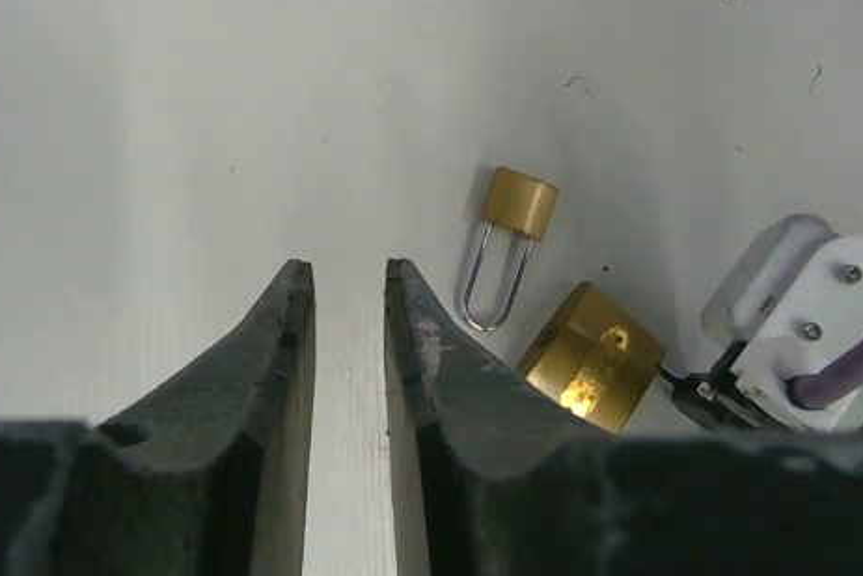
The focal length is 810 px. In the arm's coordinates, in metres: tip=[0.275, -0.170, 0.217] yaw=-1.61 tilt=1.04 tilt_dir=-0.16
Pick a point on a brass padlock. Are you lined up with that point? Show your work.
Brass padlock: at (591, 360)
Going straight down, the gripper lands at: (261, 289)
Gap right in the image ≈ 0.145 m
Gap up in the image ≈ -0.032 m
Image right, in the arm's axes = (cos(yaw), sin(yaw)) = (cos(-1.61), sin(-1.61)) = (-0.039, -0.999)
Image up, in the arm's axes = (-sin(yaw), cos(yaw)) = (0.999, -0.039)
Move = gap right × image right + gap up × image up = 0.145 × (-0.039, -0.999) + (-0.032) × (0.999, -0.039) = (-0.038, -0.144) m
New position = tip + move = (0.275, -0.170) + (-0.038, -0.144) = (0.237, -0.314) m
Length of the move = √((-0.038)² + (-0.144)²) = 0.149 m
Lined up (within 0.02 m)? 0.149 ≥ 0.02, so no
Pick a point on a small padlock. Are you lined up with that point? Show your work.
Small padlock: at (519, 205)
Going straight down, the gripper lands at: (261, 289)
Gap right in the image ≈ 0.114 m
Gap up in the image ≈ 0.036 m
Image right, in the arm's axes = (cos(yaw), sin(yaw)) = (cos(-1.61), sin(-1.61)) = (-0.039, -0.999)
Image up, in the arm's axes = (-sin(yaw), cos(yaw)) = (0.999, -0.039)
Move = gap right × image right + gap up × image up = 0.114 × (-0.039, -0.999) + 0.036 × (0.999, -0.039) = (0.032, -0.115) m
New position = tip + move = (0.275, -0.170) + (0.032, -0.115) = (0.307, -0.285) m
Length of the move = √(0.032² + (-0.115)²) = 0.119 m
Lined up (within 0.02 m)? 0.119 ≥ 0.02, so no
